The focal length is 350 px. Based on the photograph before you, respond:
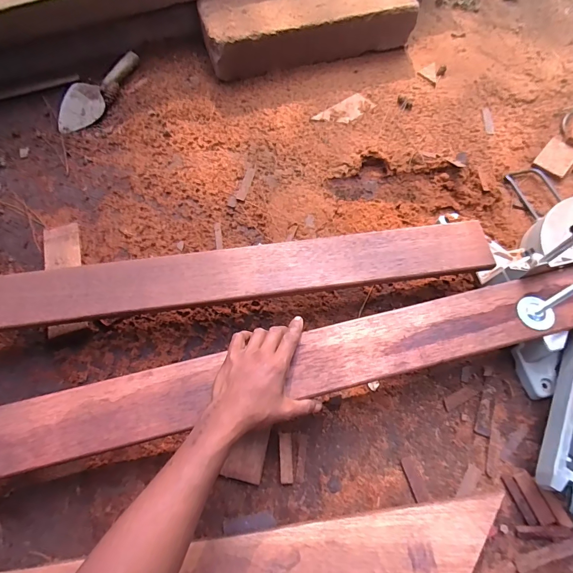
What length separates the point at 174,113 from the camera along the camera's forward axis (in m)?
0.784

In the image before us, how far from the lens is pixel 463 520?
18.35 inches

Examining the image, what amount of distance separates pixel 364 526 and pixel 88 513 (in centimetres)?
38.3

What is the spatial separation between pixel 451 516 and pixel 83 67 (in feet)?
3.903

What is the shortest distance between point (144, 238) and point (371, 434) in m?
0.527

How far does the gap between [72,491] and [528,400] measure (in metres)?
0.692

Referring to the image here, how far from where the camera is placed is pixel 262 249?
0.561 m

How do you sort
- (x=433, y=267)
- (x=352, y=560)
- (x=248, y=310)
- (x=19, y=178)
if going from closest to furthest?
1. (x=352, y=560)
2. (x=433, y=267)
3. (x=248, y=310)
4. (x=19, y=178)

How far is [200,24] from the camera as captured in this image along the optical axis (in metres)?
0.810

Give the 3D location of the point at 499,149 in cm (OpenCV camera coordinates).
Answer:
(46.1, -29.5, 75.6)

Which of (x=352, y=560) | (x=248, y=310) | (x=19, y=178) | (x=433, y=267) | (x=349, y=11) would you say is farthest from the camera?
(x=349, y=11)

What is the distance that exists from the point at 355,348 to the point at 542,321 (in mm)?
271

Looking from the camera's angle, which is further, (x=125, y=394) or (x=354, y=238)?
(x=354, y=238)

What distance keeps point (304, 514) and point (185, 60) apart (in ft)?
3.191

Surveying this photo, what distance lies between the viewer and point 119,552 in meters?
0.309

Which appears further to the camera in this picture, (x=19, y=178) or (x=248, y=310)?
(x=19, y=178)

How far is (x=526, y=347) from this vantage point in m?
0.543

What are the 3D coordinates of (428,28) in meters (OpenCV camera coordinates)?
(0.379, -0.691, 0.935)

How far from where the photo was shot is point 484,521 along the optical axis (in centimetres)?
46.5

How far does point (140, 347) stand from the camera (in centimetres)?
58.7

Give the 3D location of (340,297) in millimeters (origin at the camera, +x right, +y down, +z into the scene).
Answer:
(95, 20, 617)

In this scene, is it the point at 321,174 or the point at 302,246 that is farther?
the point at 321,174

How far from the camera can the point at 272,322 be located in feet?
1.971
